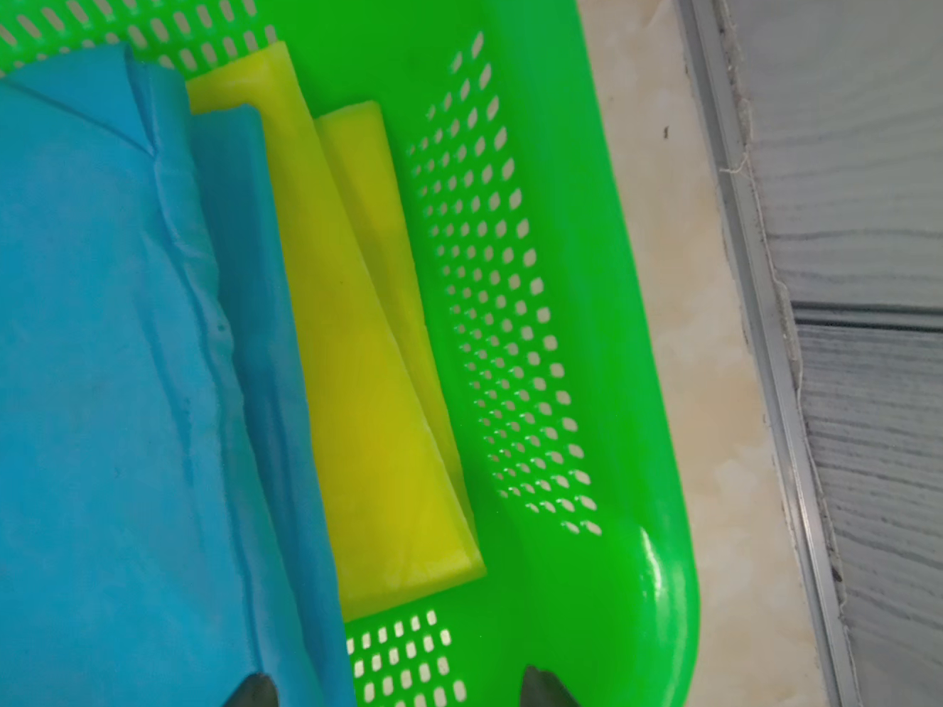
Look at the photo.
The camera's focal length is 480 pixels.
The green basket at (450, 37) is positioned to the gripper's right.
The forward offset of the green basket from the gripper's fingertips along the approach axis is 0.090m.
